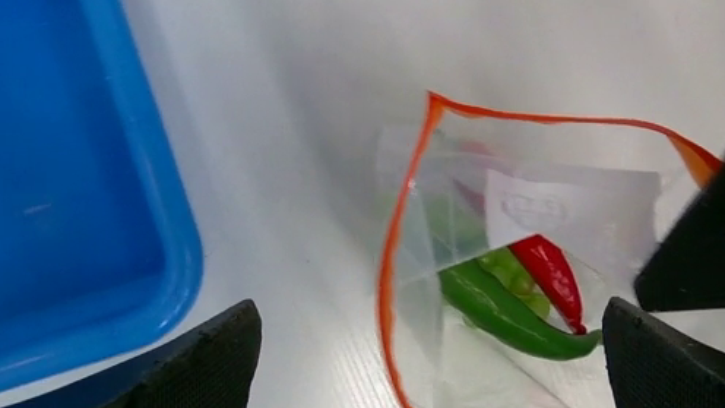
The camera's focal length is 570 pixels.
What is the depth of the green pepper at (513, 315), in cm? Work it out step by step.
Real size ≈ 3.0 cm
Opposite edges: (500, 341), (522, 301)
Apparent size = √((522 − 500)² + (341 − 301)²) = 46 px
Depth = focal length × real size / apparent size = 570 × 3.0 / 46 = 37.2 cm
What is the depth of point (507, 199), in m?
0.224
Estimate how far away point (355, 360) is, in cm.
40.9
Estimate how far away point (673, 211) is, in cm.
20.1
